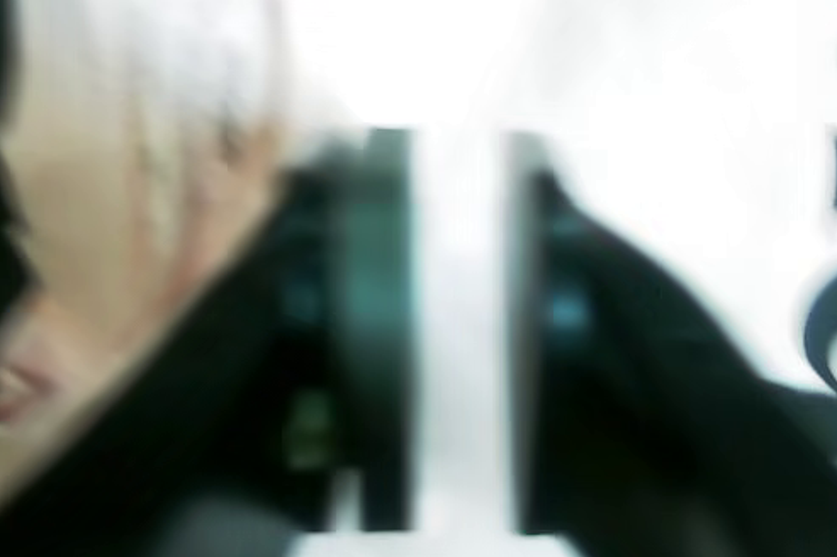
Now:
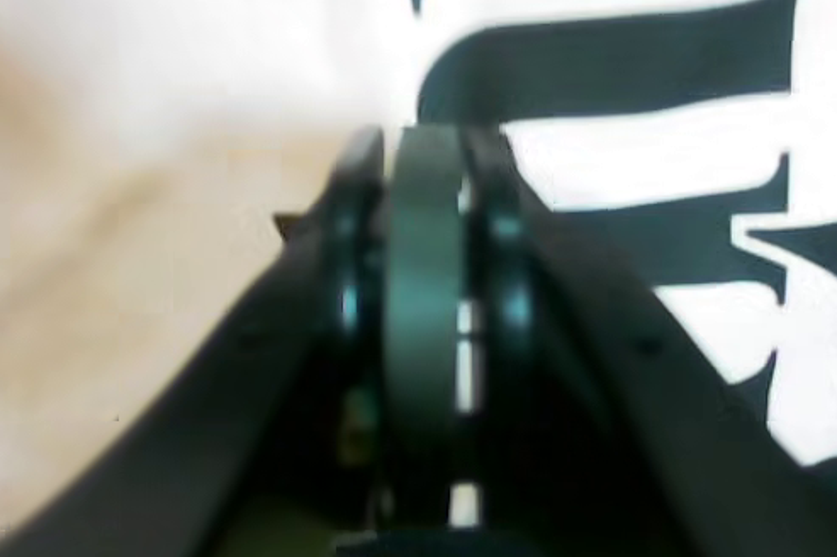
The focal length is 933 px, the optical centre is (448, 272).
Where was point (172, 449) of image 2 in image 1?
on the gripper
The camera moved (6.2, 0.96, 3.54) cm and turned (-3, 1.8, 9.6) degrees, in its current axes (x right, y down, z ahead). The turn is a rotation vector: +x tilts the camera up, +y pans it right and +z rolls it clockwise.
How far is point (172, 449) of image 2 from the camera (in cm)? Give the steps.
In image 1: it moves with the camera, so can't triangulate
Estimated depth ≈ 7.1 cm
